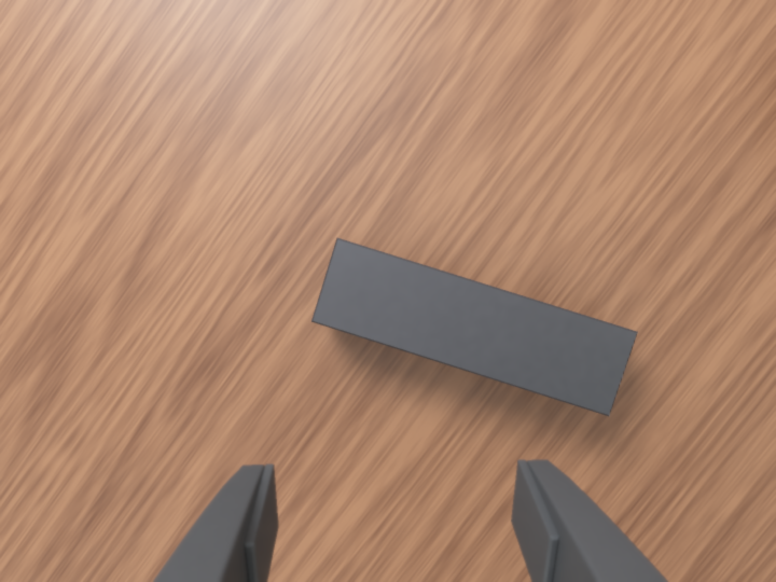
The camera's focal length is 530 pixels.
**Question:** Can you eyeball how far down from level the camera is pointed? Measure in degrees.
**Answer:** 87°.

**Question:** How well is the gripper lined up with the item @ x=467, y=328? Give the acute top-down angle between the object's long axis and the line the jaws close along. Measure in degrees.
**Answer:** 18°.

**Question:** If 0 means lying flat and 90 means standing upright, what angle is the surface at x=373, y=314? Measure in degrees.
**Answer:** 0°.

